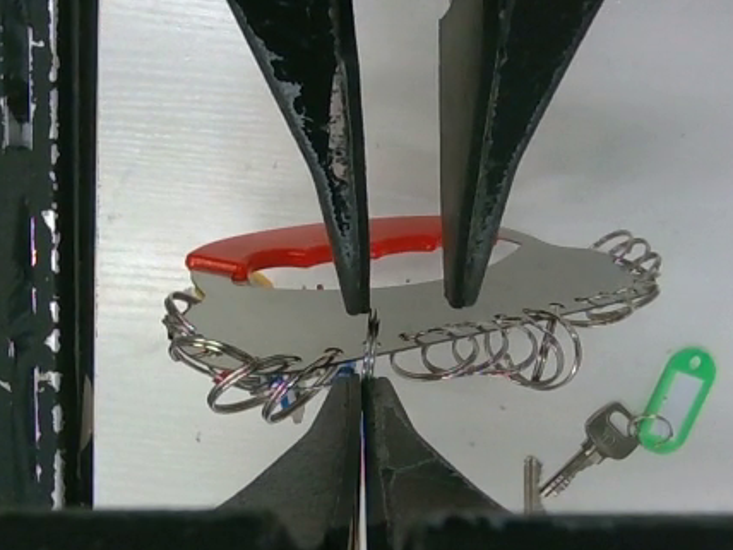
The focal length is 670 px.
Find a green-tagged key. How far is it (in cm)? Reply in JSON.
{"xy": [687, 379], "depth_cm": 28.3}
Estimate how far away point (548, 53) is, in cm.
9.7
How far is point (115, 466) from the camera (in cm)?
28.4
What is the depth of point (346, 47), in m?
0.10
